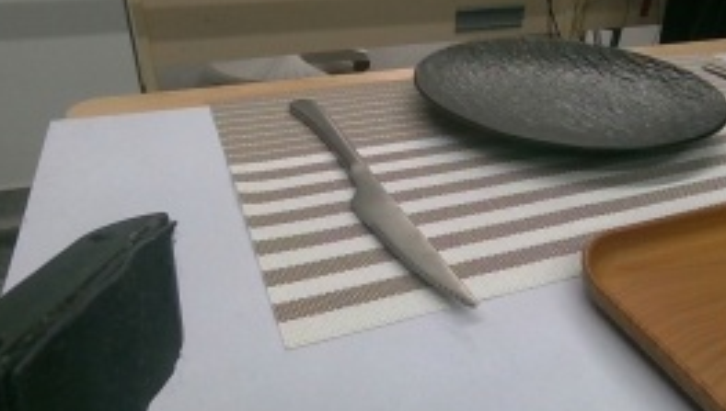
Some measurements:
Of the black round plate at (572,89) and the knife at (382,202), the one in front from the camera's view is the knife.
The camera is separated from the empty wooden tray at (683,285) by 24 cm.
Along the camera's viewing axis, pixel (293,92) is 44 cm out.
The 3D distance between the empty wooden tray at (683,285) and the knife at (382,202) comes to 14 cm.
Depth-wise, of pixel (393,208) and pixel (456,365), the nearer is pixel (456,365).
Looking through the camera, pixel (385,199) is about 30 cm away.
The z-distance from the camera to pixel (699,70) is 50 cm.
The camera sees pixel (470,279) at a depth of 25 cm.
